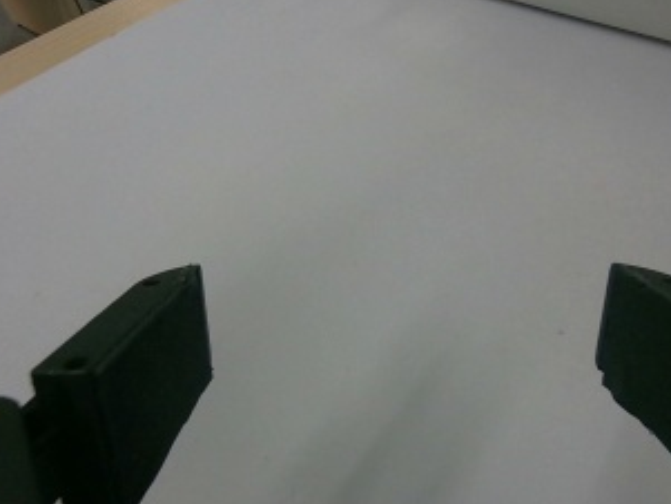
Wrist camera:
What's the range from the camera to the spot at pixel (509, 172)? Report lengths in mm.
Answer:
245 mm
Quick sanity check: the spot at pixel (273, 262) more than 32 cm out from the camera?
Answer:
no
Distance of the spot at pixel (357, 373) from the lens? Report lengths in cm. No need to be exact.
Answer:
18 cm
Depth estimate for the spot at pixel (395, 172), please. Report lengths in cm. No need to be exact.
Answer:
25 cm
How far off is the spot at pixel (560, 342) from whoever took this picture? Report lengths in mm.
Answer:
185 mm
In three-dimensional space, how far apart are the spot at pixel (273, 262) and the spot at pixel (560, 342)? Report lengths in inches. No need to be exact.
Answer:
5 in
